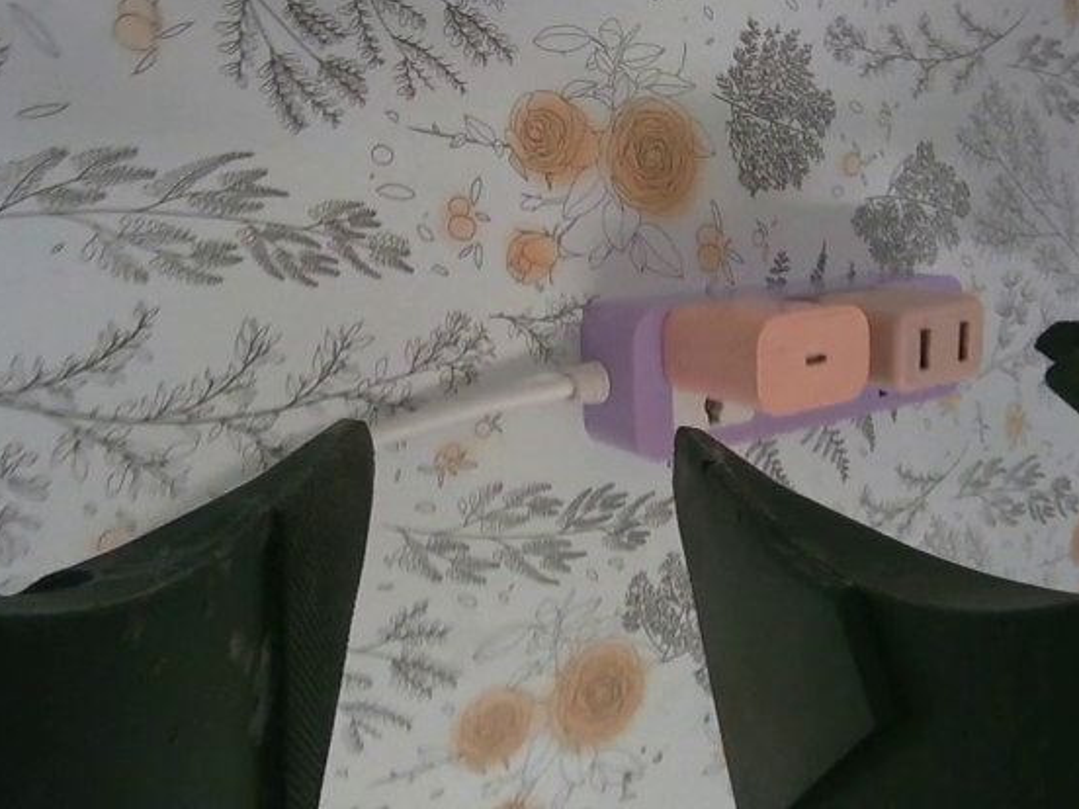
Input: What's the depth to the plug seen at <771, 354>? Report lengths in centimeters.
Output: approximately 20.2cm
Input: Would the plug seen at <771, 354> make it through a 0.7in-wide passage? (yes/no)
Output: no
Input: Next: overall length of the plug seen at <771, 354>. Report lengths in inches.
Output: approximately 2.3in
